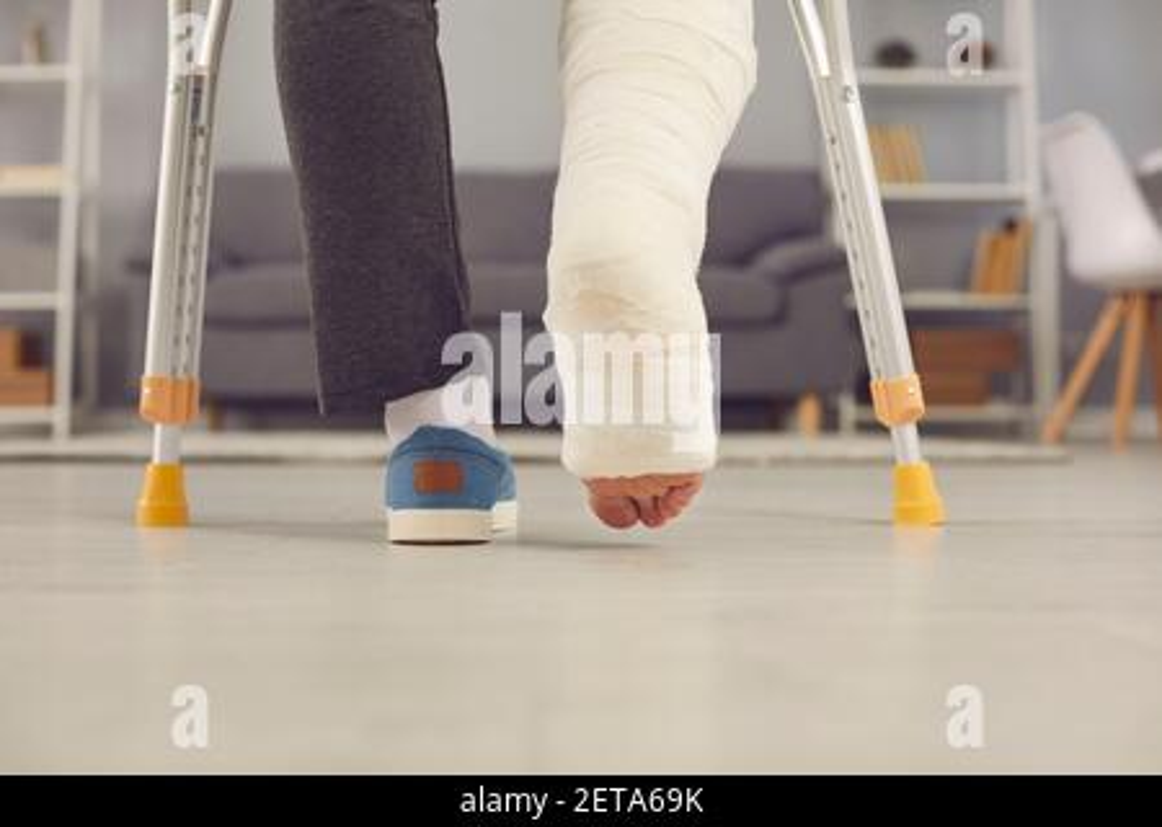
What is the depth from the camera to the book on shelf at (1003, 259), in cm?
507.0
